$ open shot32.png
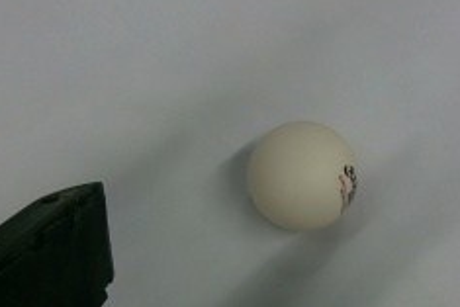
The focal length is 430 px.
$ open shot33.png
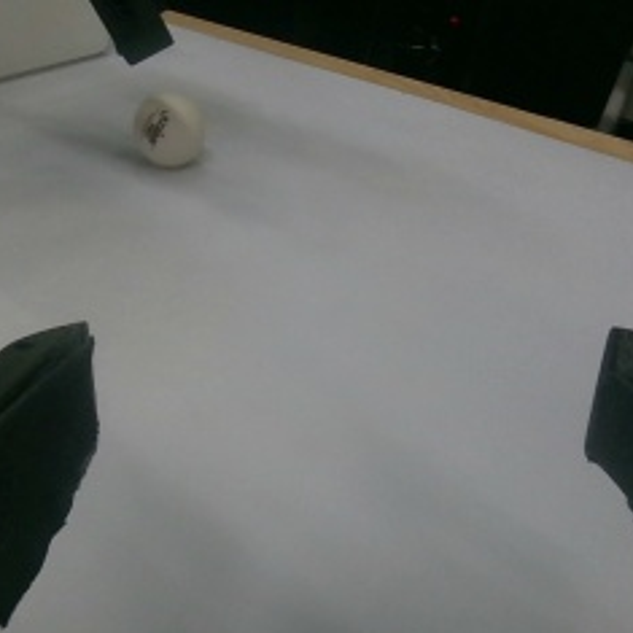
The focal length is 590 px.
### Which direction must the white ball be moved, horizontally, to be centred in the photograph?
right

